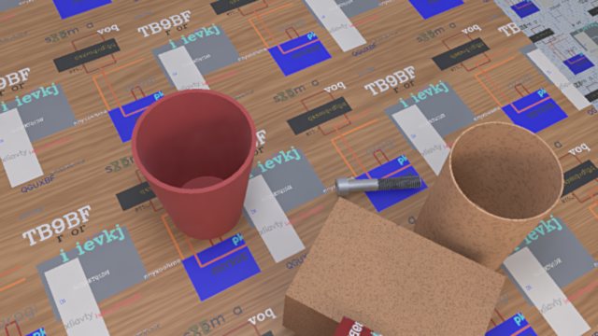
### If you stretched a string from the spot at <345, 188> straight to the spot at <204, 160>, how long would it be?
112 mm

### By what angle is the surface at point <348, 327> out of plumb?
72 deg

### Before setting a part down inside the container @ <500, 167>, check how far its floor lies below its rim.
108 mm

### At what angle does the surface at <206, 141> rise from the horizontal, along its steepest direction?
83 deg

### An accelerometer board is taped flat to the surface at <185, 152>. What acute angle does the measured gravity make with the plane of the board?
7 deg

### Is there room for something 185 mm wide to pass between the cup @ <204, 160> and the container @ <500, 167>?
No

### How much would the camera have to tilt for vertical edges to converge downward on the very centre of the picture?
30 deg

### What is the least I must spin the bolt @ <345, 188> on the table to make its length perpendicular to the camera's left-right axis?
79 deg

